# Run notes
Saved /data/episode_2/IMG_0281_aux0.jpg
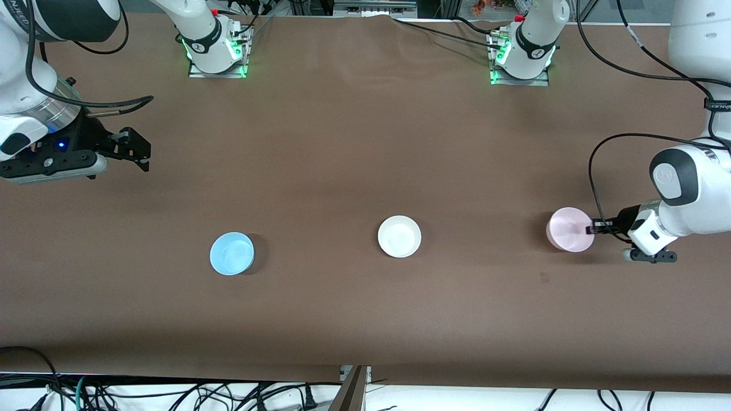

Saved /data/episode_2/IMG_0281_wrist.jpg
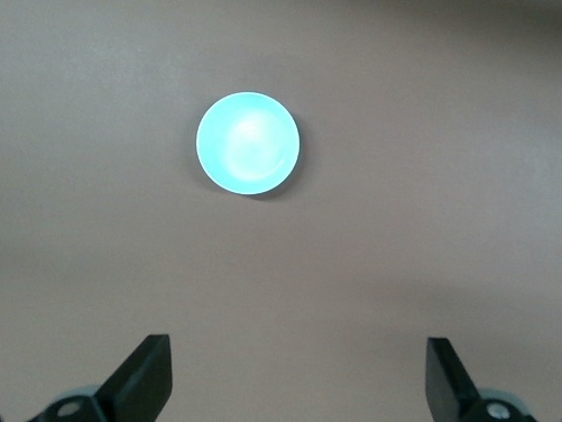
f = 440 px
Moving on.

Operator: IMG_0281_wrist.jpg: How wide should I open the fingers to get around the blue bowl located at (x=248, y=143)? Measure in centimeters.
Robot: Roughly 12.3 centimeters
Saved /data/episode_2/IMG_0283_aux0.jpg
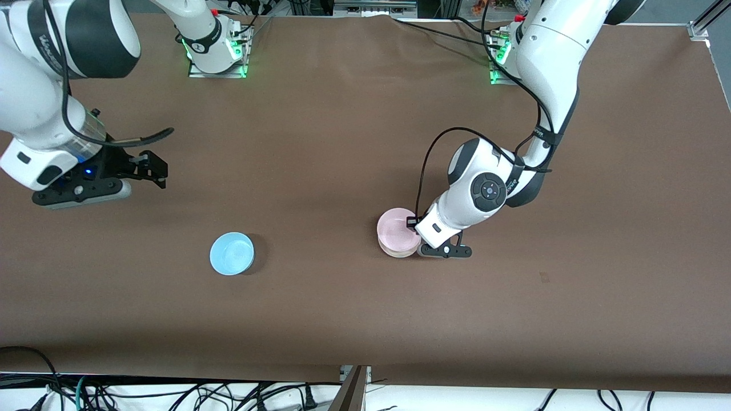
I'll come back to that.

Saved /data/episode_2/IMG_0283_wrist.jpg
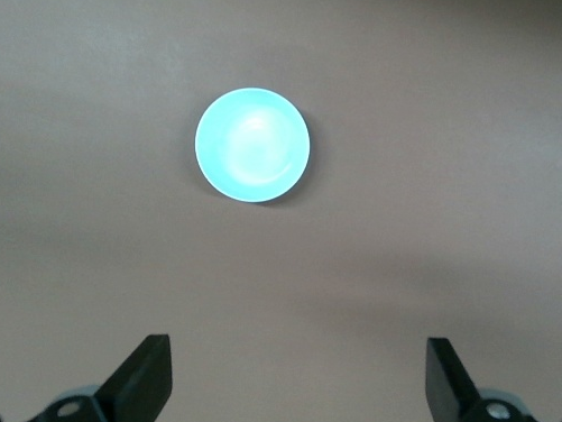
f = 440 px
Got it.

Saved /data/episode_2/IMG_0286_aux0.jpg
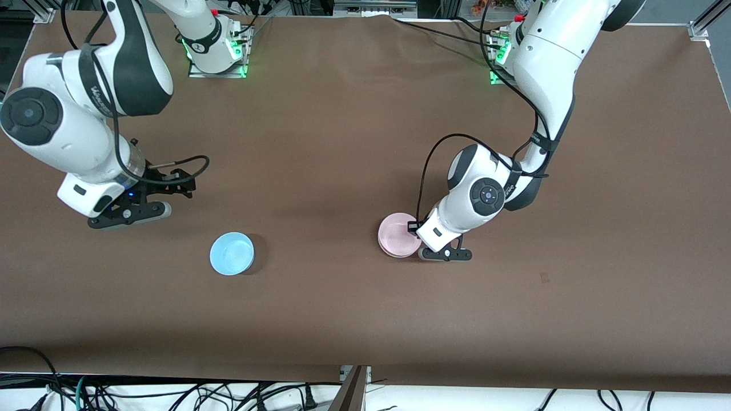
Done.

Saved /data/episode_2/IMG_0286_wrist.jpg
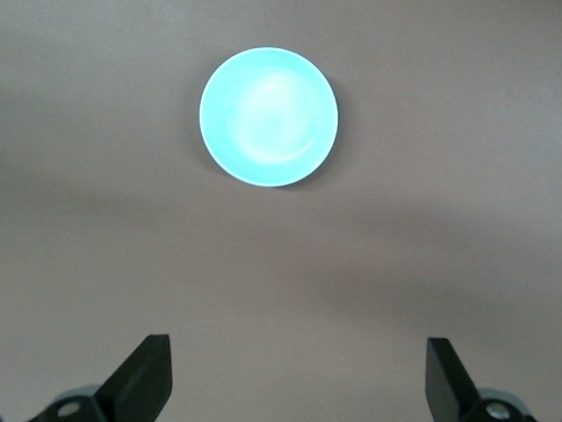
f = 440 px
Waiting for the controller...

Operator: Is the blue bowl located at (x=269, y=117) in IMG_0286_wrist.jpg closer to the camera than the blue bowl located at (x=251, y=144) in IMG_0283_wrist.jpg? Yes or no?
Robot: Yes
